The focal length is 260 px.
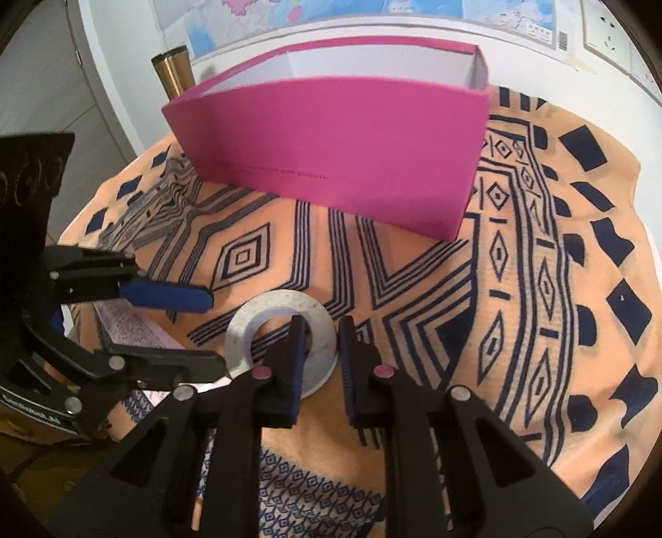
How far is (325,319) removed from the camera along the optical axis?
0.401 feet

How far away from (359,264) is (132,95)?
4.370 ft

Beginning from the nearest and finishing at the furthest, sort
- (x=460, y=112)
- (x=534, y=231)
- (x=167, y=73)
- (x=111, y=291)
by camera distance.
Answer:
(x=460, y=112)
(x=111, y=291)
(x=534, y=231)
(x=167, y=73)

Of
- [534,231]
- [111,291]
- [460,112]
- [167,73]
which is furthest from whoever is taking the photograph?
[167,73]

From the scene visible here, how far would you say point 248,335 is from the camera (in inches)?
4.98

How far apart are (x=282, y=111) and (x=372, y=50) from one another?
0.238 m

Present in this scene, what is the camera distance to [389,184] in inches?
5.93

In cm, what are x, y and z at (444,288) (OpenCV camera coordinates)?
(7.4, 1.7, 14.0)

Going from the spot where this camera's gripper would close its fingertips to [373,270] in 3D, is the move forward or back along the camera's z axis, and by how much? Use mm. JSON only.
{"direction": "forward", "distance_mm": 29}

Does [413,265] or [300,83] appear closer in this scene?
[300,83]

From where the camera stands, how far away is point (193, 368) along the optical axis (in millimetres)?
93

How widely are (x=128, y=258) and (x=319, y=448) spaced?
0.524 feet

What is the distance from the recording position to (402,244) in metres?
0.167

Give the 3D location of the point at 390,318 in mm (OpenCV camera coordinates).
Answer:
(39, 33, 136)

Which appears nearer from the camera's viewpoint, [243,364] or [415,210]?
[243,364]

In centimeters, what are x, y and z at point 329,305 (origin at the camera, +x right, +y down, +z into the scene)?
(0.5, 2.7, 14.8)

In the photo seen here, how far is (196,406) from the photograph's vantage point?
0.060m

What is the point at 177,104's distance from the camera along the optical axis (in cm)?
17.9

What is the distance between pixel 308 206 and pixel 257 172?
57 millimetres

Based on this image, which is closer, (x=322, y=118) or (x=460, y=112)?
(x=460, y=112)

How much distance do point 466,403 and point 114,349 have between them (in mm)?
127

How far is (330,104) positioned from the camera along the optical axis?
0.123 m

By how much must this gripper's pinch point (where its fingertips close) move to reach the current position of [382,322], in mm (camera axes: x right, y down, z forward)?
(33, -2, 6)

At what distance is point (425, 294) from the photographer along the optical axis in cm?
14.0

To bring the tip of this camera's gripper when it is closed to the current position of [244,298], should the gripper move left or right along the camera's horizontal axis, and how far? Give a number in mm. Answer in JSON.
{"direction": "left", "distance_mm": 51}

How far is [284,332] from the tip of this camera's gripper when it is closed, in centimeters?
2.6

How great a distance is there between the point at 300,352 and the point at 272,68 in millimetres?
392
